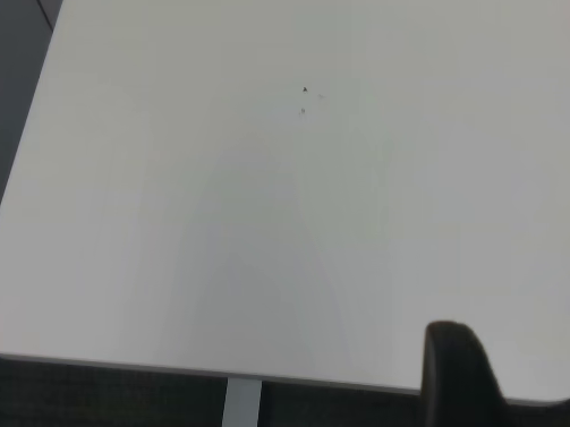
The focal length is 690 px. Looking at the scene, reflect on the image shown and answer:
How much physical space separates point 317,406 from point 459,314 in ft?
2.864

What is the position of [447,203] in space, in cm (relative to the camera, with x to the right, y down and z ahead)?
(12.2, -0.8, 52.0)

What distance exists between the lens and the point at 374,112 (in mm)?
556

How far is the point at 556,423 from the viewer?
49.54 inches

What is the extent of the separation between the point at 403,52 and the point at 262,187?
170mm

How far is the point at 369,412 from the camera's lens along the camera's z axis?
129.6 centimetres

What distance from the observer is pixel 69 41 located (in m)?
0.597

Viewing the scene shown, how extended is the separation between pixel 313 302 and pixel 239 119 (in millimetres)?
165

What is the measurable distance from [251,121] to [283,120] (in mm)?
26

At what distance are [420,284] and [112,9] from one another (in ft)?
1.164

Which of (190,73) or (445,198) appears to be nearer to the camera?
(445,198)

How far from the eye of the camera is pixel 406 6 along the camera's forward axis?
59.9cm

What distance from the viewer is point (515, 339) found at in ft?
1.559

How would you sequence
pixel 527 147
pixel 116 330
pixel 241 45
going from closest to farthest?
pixel 116 330
pixel 527 147
pixel 241 45

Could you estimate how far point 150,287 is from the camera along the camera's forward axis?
503 millimetres

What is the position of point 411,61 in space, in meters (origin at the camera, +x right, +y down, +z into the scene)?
(0.105, -0.126, 0.574)

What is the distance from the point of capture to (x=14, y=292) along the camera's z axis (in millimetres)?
506

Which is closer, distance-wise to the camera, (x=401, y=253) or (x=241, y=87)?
(x=401, y=253)

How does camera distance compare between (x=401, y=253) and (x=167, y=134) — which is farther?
(x=167, y=134)

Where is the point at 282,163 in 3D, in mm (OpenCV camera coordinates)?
(-2, -39, 540)

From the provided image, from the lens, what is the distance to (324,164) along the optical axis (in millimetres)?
538

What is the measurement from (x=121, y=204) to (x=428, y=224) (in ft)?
0.761

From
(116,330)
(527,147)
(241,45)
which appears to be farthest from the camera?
(241,45)
